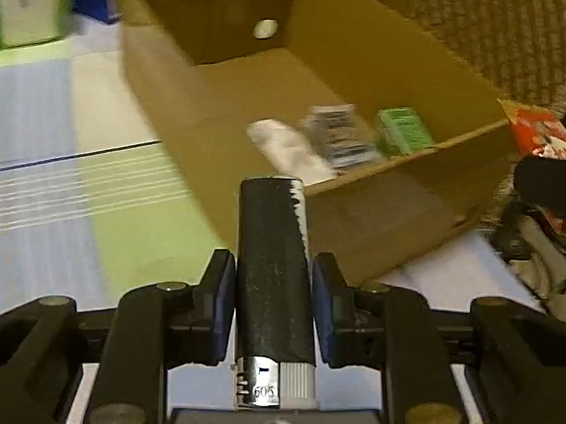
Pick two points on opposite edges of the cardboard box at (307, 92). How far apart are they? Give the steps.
True span ~ 24.7 cm
Endpoints: (181, 169), (418, 27)
Apparent span = sqrt((418 - 181)**2 + (169 - 27)**2) = 276 px
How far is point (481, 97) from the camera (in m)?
0.424
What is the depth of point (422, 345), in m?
0.080
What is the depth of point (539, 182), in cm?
18.5
